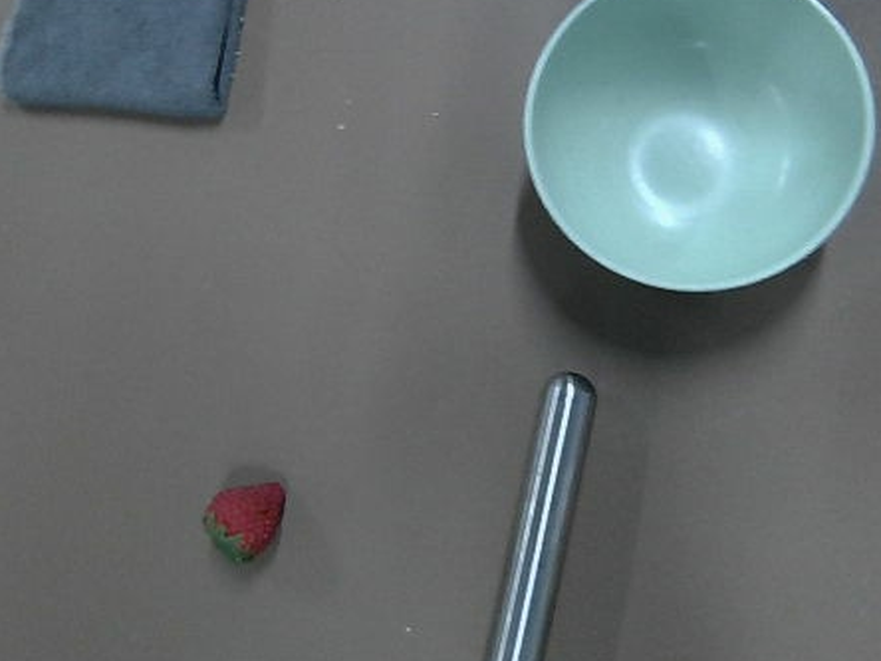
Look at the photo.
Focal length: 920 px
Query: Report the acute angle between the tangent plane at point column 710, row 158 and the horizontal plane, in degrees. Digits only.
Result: 1
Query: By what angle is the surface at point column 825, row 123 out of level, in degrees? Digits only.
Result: 60
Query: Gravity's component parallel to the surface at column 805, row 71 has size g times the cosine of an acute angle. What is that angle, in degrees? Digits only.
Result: 27
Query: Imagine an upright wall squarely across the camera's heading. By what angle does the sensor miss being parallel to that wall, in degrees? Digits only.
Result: 76
